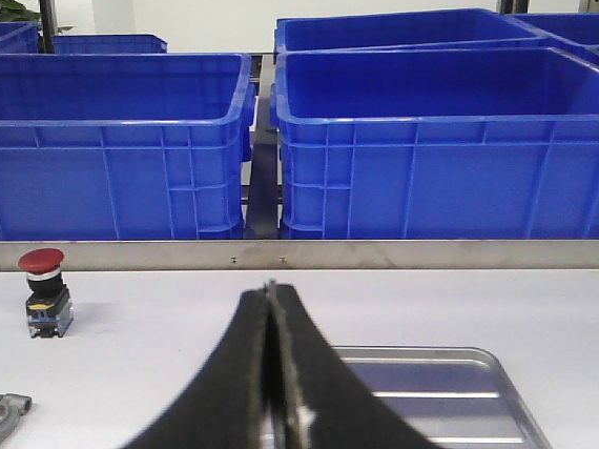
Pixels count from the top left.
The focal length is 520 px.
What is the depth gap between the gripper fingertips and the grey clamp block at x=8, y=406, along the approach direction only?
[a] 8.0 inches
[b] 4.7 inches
a
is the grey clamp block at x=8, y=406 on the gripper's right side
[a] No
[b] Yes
a
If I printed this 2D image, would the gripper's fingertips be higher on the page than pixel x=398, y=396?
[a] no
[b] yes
b
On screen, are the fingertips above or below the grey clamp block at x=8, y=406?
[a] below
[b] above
b
